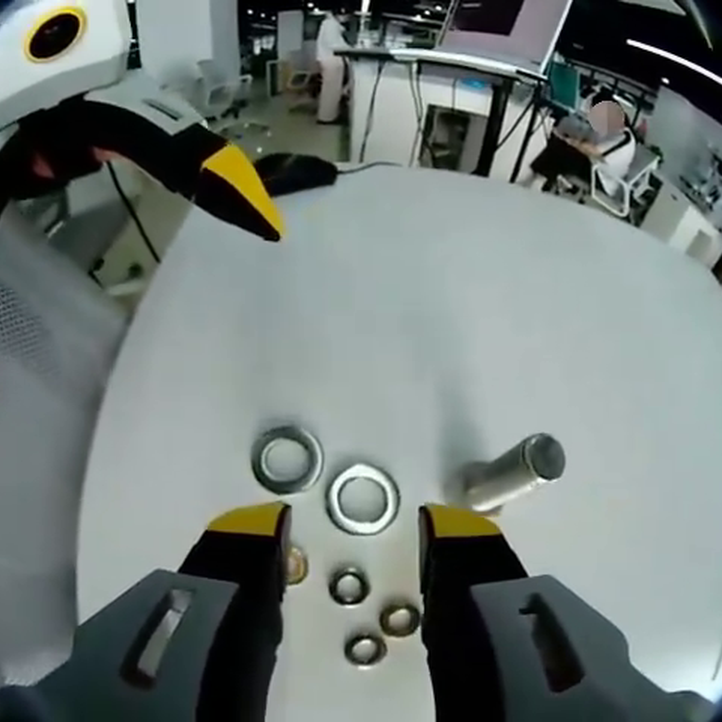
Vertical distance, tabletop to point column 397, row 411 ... 0.0in.
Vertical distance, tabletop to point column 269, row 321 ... 0.0in.
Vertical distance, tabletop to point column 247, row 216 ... 3.5in.
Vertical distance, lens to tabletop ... 6.1in.
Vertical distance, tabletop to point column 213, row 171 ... 4.3in.
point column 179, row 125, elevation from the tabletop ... 5.1in.
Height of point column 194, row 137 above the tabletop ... 4.8in.
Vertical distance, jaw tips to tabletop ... 0.6in.
